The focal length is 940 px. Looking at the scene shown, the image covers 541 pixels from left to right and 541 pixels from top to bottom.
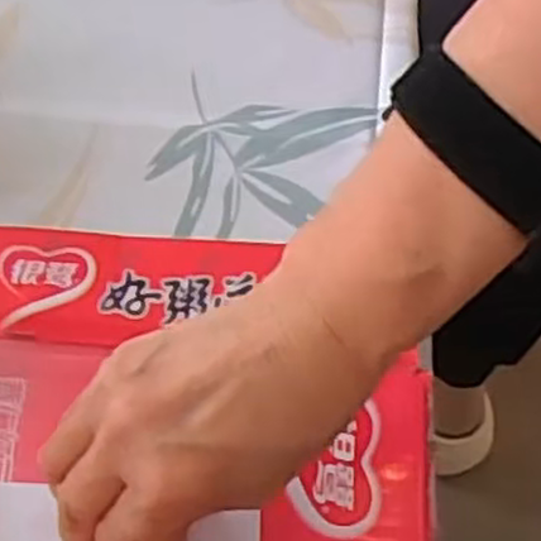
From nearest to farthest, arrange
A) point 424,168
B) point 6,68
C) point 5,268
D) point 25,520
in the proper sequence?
point 424,168
point 25,520
point 5,268
point 6,68

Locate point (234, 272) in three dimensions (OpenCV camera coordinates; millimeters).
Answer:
(-16, 1, 405)

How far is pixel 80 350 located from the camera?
0.39m

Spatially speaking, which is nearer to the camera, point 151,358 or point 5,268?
point 151,358

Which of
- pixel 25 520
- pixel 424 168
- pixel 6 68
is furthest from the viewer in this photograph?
pixel 6 68

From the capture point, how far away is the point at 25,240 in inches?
15.93

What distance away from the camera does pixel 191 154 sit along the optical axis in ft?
1.42

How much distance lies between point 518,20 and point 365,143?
181 mm

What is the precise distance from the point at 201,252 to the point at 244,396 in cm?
13.5

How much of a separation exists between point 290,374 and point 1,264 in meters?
0.17

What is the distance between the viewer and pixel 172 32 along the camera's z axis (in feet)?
1.49

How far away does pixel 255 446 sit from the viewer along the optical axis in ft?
0.93

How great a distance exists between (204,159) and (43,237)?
0.267ft

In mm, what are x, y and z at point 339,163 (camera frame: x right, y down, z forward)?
(31, -48, 431)

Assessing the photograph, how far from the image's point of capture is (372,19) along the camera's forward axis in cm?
46.2

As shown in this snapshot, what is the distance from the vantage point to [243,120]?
0.44m

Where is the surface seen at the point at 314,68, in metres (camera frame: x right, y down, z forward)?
(0.020, -0.095, 0.452)

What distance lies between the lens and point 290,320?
0.957ft

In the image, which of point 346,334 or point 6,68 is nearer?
point 346,334

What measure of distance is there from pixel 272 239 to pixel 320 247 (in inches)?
4.68

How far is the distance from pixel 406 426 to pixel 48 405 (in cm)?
14.5

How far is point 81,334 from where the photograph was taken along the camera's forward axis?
389mm
